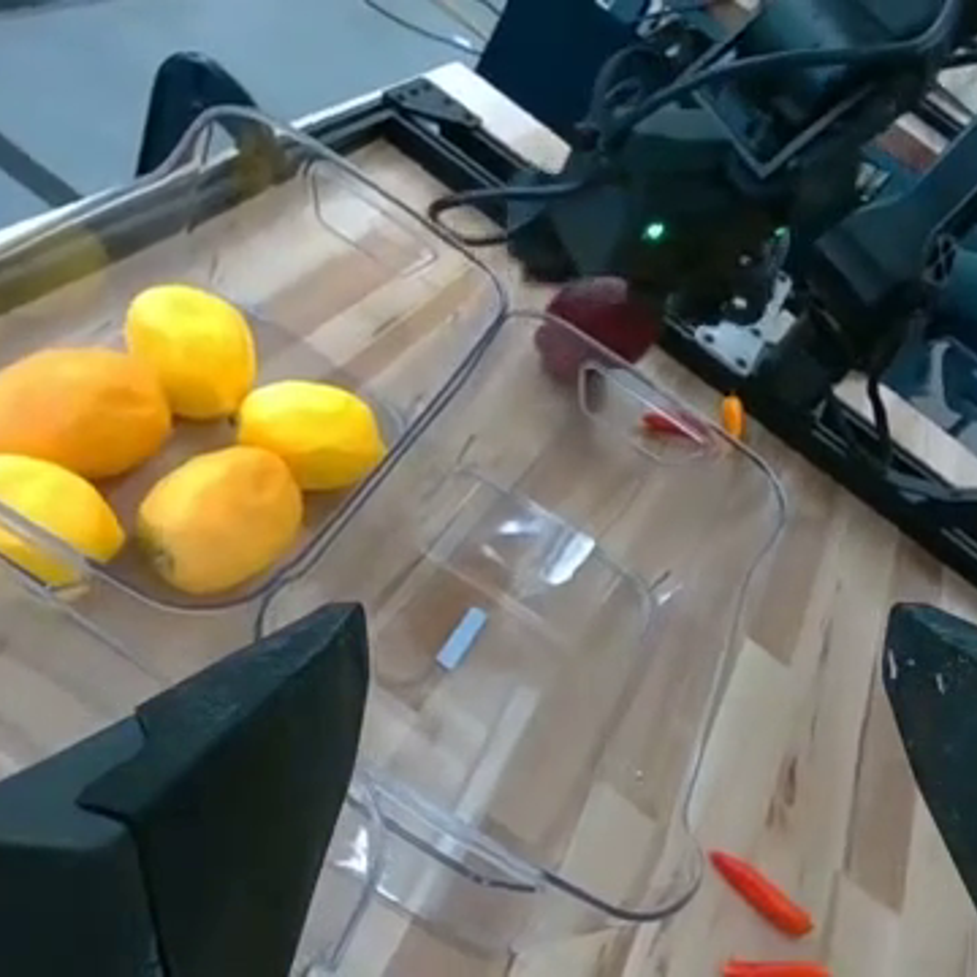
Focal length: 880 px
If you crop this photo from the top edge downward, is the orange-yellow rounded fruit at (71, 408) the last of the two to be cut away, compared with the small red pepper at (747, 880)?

No.

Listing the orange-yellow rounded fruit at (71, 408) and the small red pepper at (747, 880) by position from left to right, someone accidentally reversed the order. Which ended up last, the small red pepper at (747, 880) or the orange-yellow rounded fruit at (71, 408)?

The orange-yellow rounded fruit.

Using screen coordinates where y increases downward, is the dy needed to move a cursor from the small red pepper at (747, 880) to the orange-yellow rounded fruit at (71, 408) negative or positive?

Negative.

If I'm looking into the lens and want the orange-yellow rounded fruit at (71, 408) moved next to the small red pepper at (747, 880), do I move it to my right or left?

Left.

